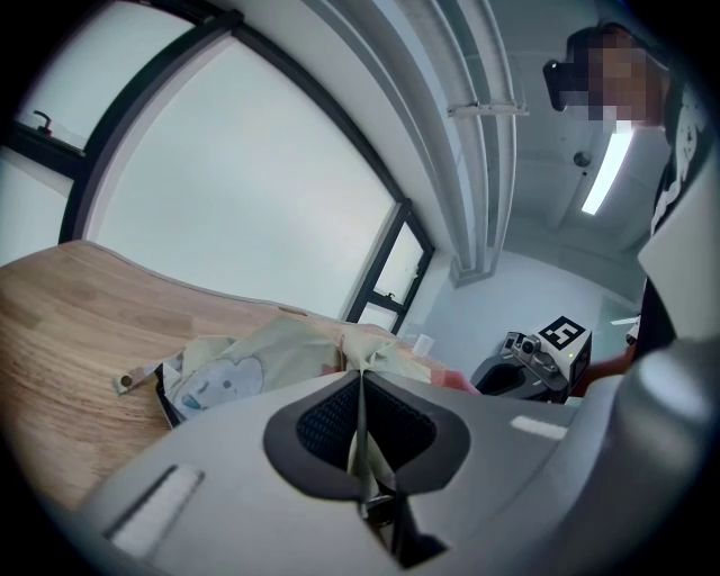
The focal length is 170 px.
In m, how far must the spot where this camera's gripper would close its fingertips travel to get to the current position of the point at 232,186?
0.896

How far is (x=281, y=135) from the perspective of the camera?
628 millimetres

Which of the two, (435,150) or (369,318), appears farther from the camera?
(369,318)

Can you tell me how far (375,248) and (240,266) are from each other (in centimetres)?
96.6

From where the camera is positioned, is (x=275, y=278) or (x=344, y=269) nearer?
(x=275, y=278)

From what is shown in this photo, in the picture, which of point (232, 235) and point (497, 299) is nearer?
point (232, 235)

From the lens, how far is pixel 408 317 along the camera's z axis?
1.943 meters

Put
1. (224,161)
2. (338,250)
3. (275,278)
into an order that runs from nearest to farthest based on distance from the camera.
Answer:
1. (224,161)
2. (275,278)
3. (338,250)

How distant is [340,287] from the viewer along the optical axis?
126.1 cm

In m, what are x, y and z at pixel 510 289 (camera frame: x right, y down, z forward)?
(2.226, 0.066, 2.016)

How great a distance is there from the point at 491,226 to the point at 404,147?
2.521 metres

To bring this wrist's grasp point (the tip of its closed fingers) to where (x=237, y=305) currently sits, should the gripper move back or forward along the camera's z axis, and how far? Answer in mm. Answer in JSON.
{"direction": "forward", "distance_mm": 289}

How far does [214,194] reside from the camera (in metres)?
0.546

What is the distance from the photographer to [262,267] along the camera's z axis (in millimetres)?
822

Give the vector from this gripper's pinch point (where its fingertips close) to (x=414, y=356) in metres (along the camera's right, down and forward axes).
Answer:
(0.251, 0.280, 0.631)

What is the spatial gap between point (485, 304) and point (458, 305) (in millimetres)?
410

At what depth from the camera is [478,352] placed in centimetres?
205.8

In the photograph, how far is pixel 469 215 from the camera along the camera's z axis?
139.4cm

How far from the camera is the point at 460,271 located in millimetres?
2479

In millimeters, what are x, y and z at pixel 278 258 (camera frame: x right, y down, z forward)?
(-442, -148, 867)

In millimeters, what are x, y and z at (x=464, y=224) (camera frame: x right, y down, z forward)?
(1097, -640, 1557)

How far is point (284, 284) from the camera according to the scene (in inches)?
37.11

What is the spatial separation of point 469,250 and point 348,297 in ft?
5.699

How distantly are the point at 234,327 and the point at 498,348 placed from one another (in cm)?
287.1

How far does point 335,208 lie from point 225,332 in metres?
0.937

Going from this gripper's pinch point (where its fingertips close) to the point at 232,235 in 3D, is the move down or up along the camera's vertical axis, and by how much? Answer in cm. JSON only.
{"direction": "up", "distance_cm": 28.6}

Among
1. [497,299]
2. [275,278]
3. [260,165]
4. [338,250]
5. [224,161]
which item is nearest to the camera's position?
[224,161]
